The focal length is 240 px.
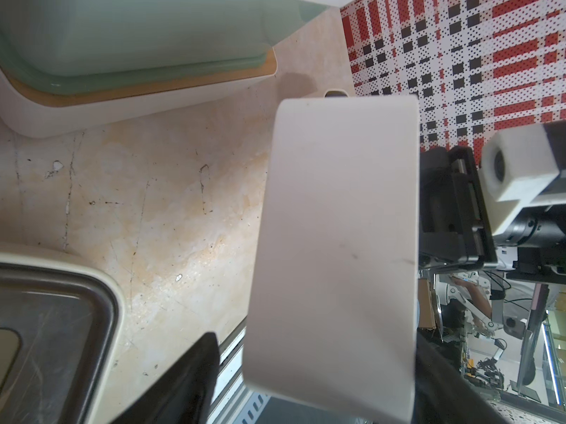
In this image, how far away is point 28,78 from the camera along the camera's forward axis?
13.5 cm

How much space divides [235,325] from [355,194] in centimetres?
31.6

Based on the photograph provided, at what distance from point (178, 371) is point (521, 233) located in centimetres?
26.4

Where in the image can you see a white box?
(111, 110)

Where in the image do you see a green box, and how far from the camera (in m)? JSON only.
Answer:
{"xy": [130, 36], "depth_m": 0.121}

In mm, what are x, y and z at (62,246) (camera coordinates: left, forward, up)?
(182, 221, -27)

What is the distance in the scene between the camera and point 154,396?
0.222ft

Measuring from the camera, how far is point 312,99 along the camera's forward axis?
95 mm

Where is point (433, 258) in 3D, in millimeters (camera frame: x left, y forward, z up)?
(-120, 177, -35)

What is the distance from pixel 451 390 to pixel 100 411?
0.996 feet

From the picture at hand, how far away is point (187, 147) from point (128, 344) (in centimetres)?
20.2

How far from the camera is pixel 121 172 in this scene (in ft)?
0.816

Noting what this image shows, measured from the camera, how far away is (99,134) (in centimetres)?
23.7

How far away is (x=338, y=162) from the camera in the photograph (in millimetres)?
87

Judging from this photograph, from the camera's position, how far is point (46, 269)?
0.161m

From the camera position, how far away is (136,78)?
16.5cm

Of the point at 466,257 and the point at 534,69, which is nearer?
the point at 466,257

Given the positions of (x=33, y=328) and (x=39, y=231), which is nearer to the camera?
(x=33, y=328)

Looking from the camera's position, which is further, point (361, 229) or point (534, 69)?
point (534, 69)
